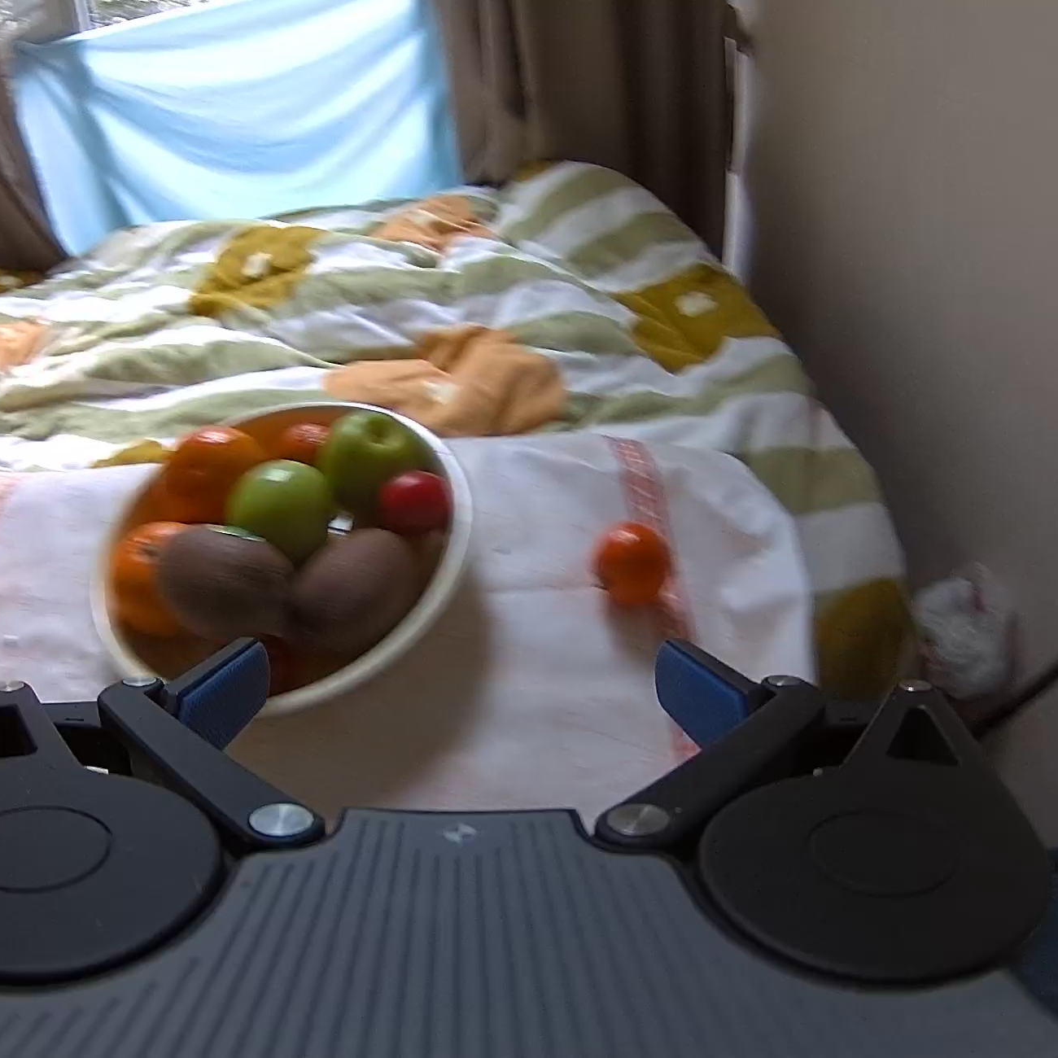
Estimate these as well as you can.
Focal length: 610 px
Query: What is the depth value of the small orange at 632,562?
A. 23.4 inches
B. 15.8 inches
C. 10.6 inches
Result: C
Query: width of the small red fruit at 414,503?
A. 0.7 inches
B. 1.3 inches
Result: B
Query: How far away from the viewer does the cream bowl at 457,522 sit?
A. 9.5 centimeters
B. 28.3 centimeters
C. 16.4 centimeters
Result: B
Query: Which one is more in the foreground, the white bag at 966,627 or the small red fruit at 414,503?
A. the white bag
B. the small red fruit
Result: B
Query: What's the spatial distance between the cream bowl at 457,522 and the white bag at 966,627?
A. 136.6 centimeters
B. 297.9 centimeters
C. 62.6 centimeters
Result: C
